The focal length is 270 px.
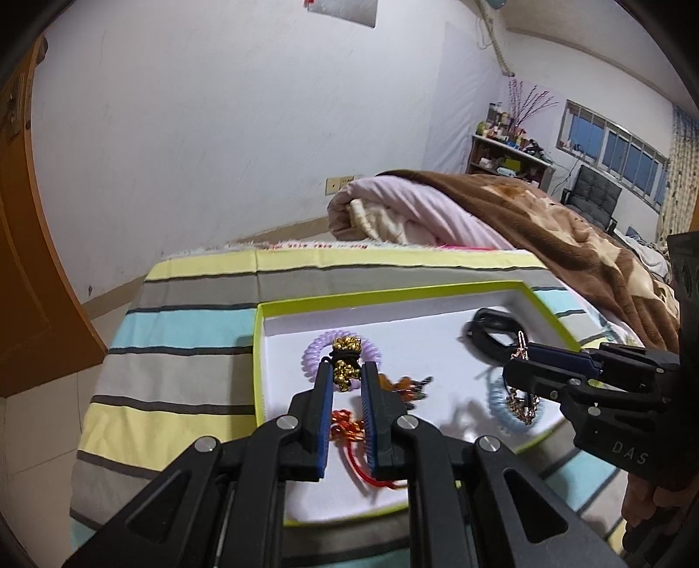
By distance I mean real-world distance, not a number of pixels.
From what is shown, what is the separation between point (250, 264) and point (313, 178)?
110.1 cm

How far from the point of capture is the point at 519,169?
180.3 centimetres

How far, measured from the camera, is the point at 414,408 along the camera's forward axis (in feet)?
0.566

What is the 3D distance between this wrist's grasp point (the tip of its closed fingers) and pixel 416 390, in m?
0.061

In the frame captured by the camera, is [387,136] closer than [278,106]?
No

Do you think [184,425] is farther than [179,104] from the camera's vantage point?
No

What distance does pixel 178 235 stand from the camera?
37.46 inches

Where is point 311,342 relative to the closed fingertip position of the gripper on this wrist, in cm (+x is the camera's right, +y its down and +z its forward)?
(-2.6, -0.2, 7.8)

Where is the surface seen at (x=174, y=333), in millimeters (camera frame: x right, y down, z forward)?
(-148, 28, 199)

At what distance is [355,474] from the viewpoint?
0.135m

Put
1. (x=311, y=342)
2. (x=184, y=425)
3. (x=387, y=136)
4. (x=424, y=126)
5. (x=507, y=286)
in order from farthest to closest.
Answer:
(x=424, y=126), (x=387, y=136), (x=507, y=286), (x=311, y=342), (x=184, y=425)

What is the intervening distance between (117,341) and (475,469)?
10.84 inches

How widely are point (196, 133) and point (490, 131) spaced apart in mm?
2288

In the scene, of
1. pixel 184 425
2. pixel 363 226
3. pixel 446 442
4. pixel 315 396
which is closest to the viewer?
pixel 446 442

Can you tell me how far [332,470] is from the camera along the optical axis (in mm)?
136

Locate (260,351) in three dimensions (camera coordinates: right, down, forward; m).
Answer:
(-0.056, 0.034, 0.168)

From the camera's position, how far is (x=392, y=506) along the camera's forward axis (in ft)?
0.390

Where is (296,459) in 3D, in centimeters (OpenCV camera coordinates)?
(-1.3, 4.4, 6.4)

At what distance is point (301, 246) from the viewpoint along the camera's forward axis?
31.9cm

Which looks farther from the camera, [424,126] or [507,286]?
[424,126]

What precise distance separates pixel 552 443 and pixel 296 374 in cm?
21.7

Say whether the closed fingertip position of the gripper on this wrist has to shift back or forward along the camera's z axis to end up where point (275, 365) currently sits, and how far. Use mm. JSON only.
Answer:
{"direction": "forward", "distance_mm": 60}

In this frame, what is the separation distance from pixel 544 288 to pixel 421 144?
5.339 ft

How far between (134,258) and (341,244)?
1025 mm

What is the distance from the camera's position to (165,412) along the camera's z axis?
14.5 centimetres

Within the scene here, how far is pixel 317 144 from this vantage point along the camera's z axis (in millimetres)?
1125

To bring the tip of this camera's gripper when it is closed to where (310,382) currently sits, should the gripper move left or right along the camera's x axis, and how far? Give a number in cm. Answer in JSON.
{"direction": "left", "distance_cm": 2.4}
